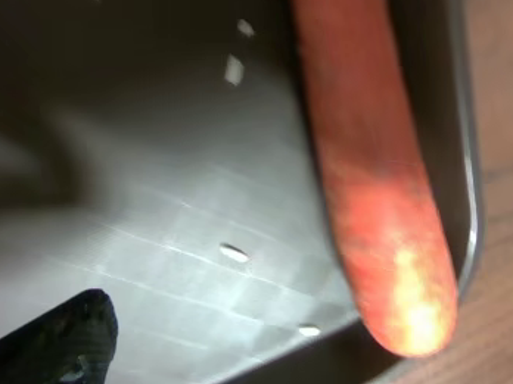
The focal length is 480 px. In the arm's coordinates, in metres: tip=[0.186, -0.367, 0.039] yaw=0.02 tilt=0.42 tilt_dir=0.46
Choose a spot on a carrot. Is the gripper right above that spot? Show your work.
Carrot: at (379, 202)
Spot straight below the gripper: (264, 223)
Offset right in the picture ≈ 0.021 m
Offset up in the picture ≈ 0.014 m
Picture right, in the arm's axes = (cos(yaw), sin(yaw)) = (cos(0.02), sin(0.02)) = (1.000, 0.020)
Picture up, in the arm's axes = (-sin(yaw), cos(yaw)) = (-0.020, 1.000)
Move = offset right × picture right + offset up × picture up = 0.021 × (1.000, 0.020) + 0.014 × (-0.020, 1.000) = (0.021, 0.014) m
Target = tip + move = (0.186, -0.367) + (0.021, 0.014) = (0.207, -0.353) m
Length of the move = √(0.021² + 0.014²) = 0.025 m
Lined up (within 0.02 m)? 0.025 ≥ 0.02, so no
